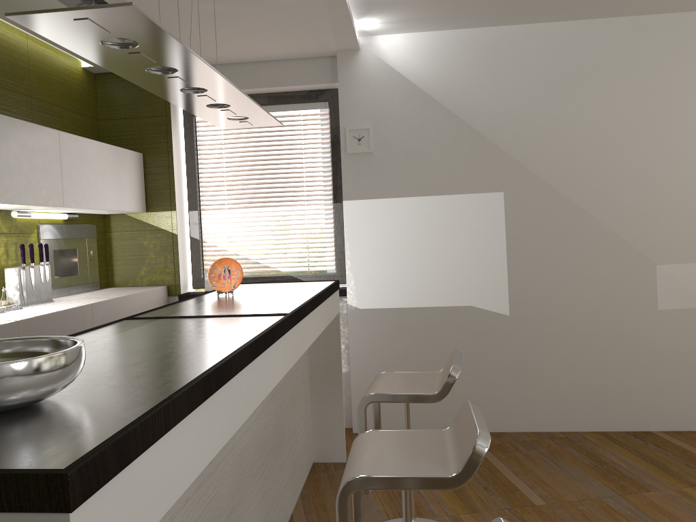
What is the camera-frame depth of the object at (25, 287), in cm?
341.5
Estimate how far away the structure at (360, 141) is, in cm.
414.5
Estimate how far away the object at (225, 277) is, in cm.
308.4
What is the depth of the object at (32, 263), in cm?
337.8
